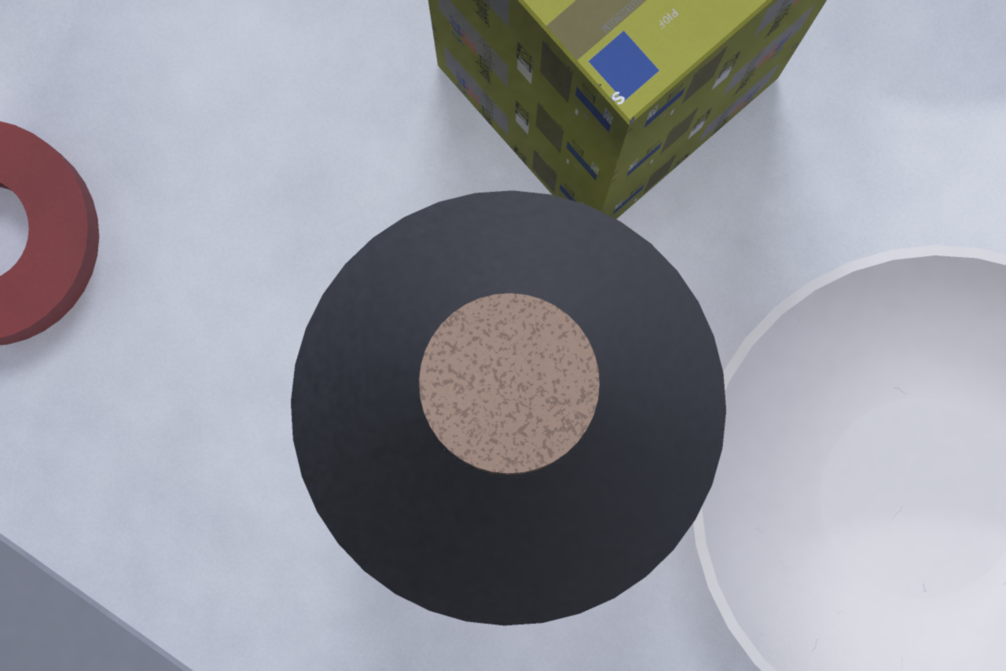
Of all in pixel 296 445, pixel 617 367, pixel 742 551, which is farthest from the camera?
pixel 742 551

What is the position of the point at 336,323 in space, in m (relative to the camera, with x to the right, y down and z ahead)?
(-0.033, -0.002, 0.433)

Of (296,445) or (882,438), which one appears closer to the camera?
(296,445)

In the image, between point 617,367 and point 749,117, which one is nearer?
point 617,367

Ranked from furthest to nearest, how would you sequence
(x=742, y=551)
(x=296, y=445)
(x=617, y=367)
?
(x=742, y=551)
(x=296, y=445)
(x=617, y=367)

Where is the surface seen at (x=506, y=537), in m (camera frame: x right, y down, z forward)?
(0.001, 0.037, 0.408)

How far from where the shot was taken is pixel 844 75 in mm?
685

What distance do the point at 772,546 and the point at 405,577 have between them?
0.250 metres

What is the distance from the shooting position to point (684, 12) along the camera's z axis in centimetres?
48.1

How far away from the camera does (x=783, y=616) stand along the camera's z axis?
65.3 centimetres

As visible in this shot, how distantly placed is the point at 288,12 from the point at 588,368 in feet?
1.141

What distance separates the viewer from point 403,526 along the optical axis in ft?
1.372

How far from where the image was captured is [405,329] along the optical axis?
405mm

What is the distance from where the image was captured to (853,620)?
2.179 ft

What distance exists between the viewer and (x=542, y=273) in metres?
0.407

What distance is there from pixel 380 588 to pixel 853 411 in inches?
6.08

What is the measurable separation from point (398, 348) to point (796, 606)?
0.942 ft

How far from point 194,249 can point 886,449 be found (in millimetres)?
222

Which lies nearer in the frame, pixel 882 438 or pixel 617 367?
pixel 617 367

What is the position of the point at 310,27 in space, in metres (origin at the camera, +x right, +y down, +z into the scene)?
(-0.060, -0.096, 0.686)

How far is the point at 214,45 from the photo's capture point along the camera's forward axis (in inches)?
27.00

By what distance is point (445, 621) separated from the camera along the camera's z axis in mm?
671

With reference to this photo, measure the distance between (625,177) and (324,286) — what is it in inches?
5.30
